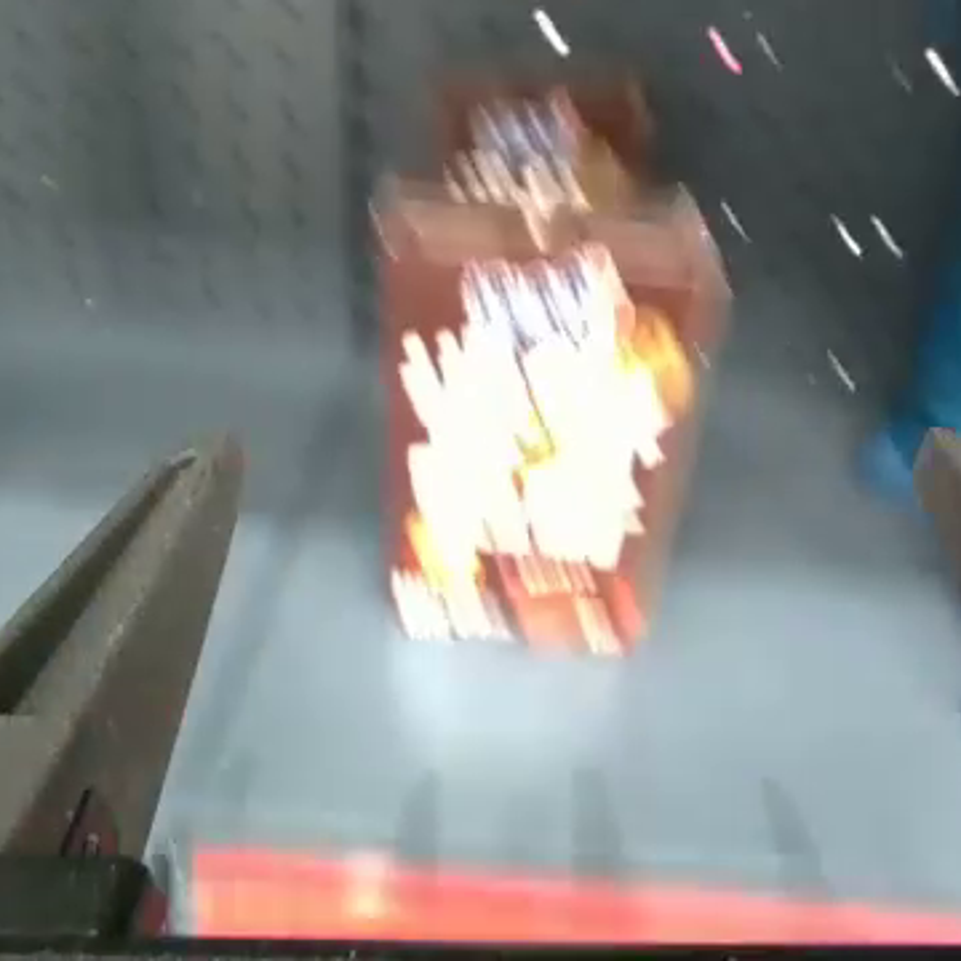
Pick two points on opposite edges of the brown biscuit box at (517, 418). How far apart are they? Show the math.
Actual size ≈ 9.4 cm
Opposite edges: (388, 413), (695, 425)
Size in pixels = √((695 − 388)² + (425 − 413)²) = 307 px
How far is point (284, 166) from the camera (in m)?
0.43
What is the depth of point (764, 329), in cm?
48.3
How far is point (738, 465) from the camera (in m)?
0.44
